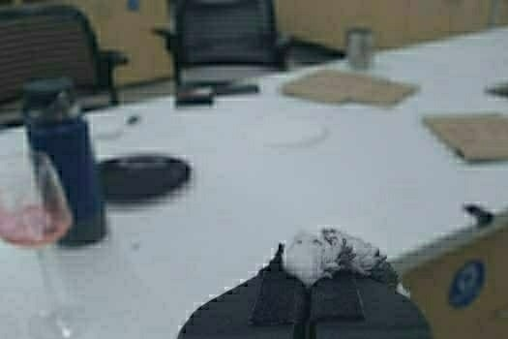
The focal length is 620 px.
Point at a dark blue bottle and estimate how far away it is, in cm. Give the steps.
Position in the image: (56, 126)
Edges: (47, 79), (82, 244)
Span in the image = √((82 - 47)² + (244 - 79)²) = 169 px
Actual span ≈ 23.7 cm
Distance from the camera = focal length × actual span / span in the image = 620 × 23.7 / 169 = 86.9 cm
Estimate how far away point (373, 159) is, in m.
1.192
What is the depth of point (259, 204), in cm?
102.4
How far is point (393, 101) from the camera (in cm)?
148.9
